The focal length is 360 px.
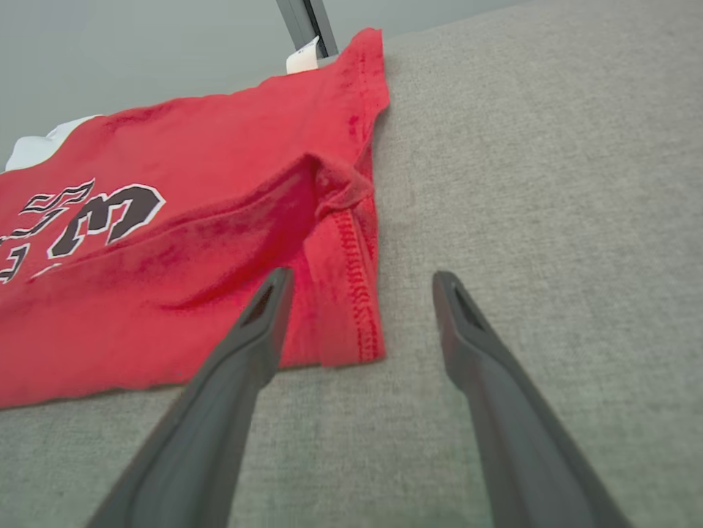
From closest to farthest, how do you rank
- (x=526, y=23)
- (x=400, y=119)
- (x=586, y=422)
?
(x=586, y=422) → (x=400, y=119) → (x=526, y=23)

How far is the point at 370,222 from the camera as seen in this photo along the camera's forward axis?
0.450 feet

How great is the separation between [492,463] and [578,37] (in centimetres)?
24.5

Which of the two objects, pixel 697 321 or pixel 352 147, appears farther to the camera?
pixel 352 147

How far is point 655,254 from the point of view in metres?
0.110

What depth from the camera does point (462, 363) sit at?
8.1 centimetres

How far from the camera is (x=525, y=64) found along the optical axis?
0.641 feet

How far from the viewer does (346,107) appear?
198mm

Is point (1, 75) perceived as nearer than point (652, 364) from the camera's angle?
No

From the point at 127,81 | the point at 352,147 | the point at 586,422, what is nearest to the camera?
the point at 586,422

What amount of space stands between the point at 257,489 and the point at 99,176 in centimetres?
24.9

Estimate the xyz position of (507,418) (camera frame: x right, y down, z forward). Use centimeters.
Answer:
(2.9, 2.8, 6.4)

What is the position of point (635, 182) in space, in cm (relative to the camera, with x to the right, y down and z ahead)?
(10.7, -3.1, 12.7)

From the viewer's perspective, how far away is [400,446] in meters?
0.102

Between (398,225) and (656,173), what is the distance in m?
0.100

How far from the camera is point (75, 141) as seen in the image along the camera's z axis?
0.297m

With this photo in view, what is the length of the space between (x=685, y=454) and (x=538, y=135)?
0.426 feet

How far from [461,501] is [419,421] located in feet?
0.073

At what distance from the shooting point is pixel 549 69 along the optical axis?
7.32 inches

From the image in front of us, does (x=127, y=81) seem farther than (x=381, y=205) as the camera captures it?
Yes

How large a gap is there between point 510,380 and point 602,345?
5.2cm

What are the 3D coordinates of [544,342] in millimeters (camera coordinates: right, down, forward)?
(59, 24, 106)

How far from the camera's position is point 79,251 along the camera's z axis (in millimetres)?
195
